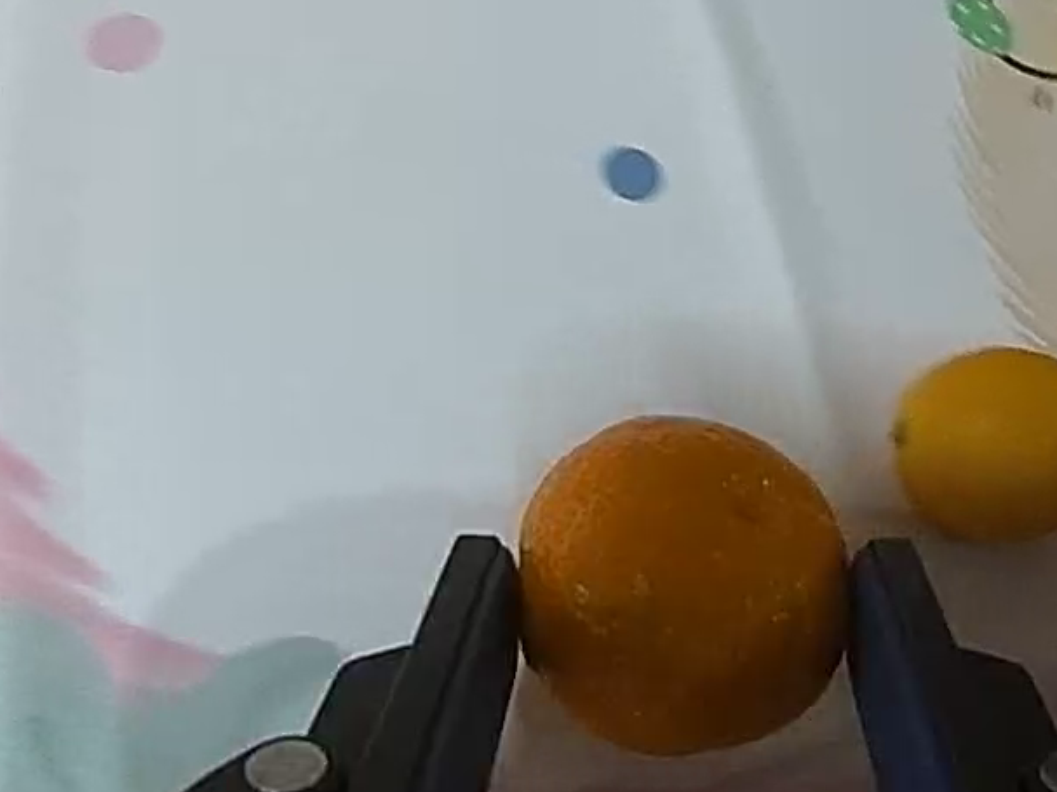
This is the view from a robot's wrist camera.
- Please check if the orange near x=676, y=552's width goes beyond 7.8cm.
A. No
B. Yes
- A.
